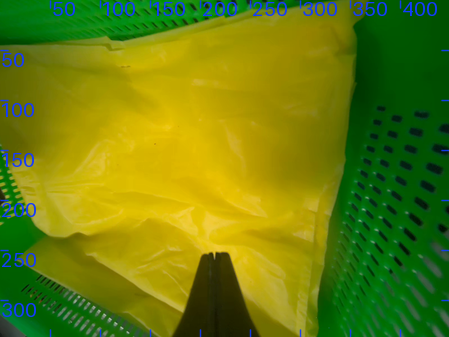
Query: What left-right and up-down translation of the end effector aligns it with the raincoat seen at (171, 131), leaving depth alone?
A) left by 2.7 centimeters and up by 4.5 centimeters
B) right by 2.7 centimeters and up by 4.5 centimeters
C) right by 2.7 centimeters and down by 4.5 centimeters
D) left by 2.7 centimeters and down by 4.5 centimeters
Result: A) left by 2.7 centimeters and up by 4.5 centimeters
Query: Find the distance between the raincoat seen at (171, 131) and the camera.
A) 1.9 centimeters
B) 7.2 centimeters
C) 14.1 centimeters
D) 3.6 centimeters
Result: C) 14.1 centimeters
